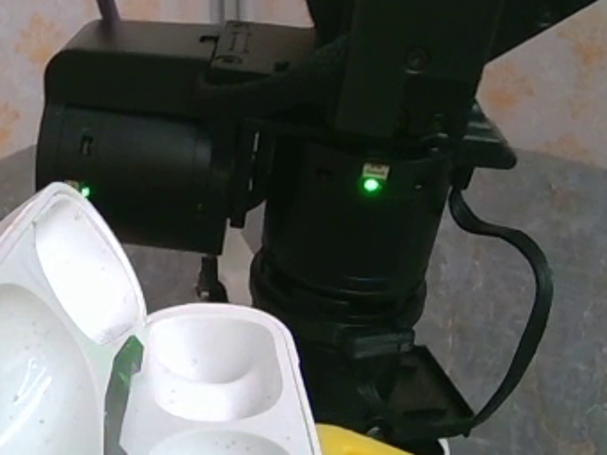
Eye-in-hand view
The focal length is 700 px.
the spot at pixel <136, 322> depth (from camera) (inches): 3.4
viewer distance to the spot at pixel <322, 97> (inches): 7.3
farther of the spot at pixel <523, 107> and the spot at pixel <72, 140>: spot at pixel <523, 107>
